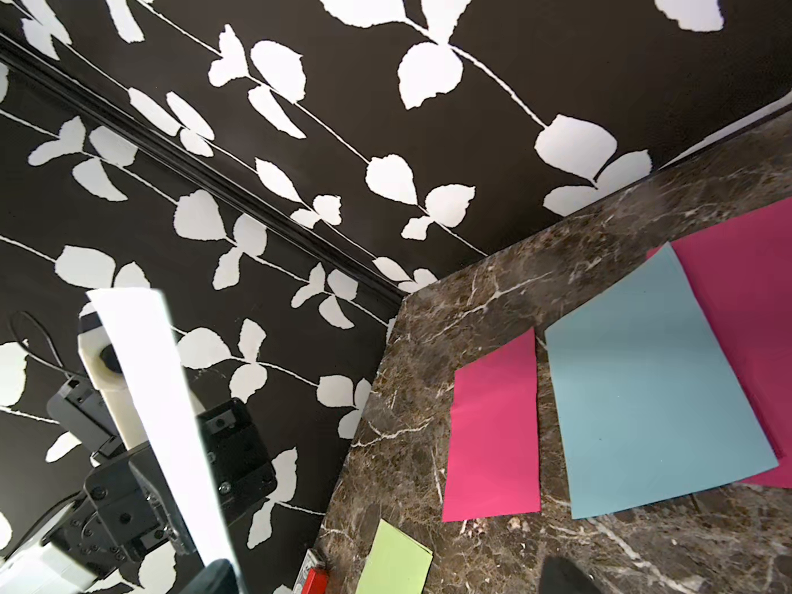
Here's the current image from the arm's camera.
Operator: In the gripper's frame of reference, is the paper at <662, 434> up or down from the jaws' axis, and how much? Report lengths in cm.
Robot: down 10.1 cm
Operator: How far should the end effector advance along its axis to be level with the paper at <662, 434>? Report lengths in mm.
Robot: 183 mm
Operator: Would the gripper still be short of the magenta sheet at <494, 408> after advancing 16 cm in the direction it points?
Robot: yes
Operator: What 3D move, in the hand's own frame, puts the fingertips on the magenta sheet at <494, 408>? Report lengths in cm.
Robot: right 13.5 cm, then down 18.6 cm, then forward 34.0 cm
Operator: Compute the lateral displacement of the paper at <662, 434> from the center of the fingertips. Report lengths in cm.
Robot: right 21.7 cm
